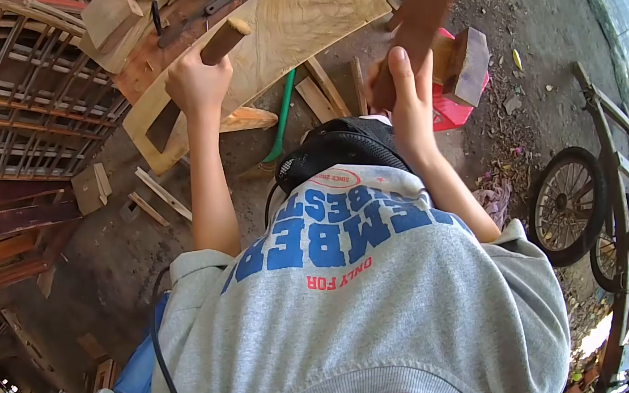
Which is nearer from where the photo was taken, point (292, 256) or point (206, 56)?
point (292, 256)

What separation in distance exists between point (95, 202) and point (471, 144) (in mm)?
2160

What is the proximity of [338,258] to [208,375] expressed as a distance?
146mm

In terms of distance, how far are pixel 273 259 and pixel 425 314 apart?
129 millimetres

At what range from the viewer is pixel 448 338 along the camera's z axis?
5.83 inches

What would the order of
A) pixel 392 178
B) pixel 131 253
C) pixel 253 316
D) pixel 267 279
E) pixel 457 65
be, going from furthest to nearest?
pixel 131 253, pixel 457 65, pixel 392 178, pixel 267 279, pixel 253 316

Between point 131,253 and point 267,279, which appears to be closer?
point 267,279

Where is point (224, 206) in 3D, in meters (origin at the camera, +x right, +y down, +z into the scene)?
(-0.121, 0.013, 0.356)

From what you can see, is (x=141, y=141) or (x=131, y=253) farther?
(x=131, y=253)

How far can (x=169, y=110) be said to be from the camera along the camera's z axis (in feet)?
1.110

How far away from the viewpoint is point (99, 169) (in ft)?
4.001

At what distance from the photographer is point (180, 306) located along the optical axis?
0.234 metres

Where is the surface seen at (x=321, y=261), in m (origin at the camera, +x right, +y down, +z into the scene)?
(0.006, 0.055, 0.227)

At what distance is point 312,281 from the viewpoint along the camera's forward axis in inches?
8.38

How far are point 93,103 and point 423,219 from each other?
4.802 feet

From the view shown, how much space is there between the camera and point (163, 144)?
376 mm

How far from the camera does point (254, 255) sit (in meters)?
0.232

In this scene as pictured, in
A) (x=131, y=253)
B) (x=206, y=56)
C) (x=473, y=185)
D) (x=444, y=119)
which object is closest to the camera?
(x=206, y=56)

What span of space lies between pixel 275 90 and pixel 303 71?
159 mm

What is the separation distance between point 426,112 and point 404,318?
18.9 centimetres

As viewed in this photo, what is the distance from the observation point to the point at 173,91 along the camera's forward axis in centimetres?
29.2

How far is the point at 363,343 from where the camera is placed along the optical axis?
0.163 meters

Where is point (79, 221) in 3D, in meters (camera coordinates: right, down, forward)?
(-1.607, 0.147, 1.366)
